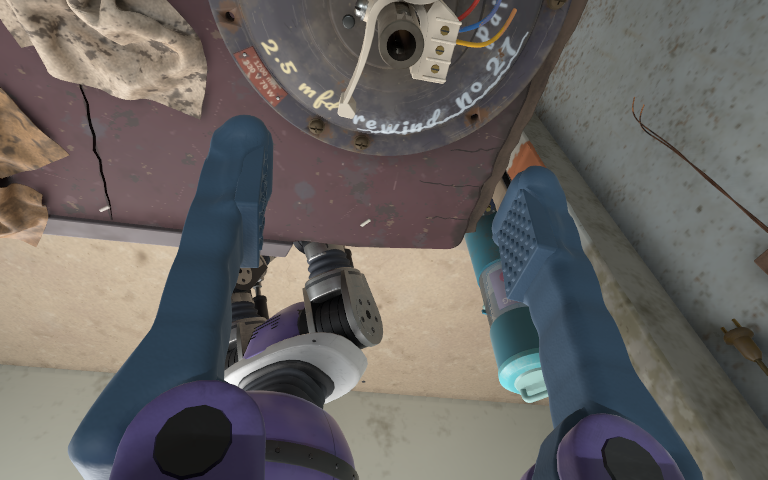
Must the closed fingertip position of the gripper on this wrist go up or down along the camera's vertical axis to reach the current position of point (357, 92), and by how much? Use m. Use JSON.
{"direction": "up", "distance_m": 0.071}

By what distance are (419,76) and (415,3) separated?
3.0 cm

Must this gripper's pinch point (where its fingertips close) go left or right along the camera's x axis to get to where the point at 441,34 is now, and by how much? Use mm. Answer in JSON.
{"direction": "right", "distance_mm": 22}

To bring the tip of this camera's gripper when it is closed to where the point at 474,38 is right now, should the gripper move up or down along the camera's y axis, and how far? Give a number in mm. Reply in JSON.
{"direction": "up", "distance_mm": 95}

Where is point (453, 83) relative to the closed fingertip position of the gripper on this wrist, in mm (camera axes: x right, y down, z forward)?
(40, -76, 112)

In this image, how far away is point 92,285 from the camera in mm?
1673

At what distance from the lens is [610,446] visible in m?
0.063

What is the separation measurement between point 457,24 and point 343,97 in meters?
0.061

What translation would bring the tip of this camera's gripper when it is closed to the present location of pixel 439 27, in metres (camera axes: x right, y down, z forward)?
(0.021, -0.071, 0.037)

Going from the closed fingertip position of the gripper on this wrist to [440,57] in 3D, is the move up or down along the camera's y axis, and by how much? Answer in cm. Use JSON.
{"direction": "up", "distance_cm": 6.2}

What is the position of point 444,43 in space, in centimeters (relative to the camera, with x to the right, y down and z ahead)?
(2.6, -8.5, 17.6)

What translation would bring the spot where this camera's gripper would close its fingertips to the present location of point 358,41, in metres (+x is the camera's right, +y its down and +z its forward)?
(-0.016, -0.089, 0.085)

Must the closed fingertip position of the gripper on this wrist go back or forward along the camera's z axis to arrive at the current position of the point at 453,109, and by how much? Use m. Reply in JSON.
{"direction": "forward", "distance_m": 0.129}

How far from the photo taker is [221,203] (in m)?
0.093

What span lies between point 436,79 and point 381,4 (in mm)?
39

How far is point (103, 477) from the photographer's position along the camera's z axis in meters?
0.056

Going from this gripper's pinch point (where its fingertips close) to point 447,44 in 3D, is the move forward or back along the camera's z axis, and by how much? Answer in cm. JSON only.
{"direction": "forward", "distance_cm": 4.1}

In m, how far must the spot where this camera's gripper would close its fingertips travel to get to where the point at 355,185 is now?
0.235

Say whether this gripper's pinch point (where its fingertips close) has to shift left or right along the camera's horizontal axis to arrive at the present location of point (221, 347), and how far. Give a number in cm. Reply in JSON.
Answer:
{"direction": "left", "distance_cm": 3.2}

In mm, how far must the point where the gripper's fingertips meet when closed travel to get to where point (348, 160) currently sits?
223
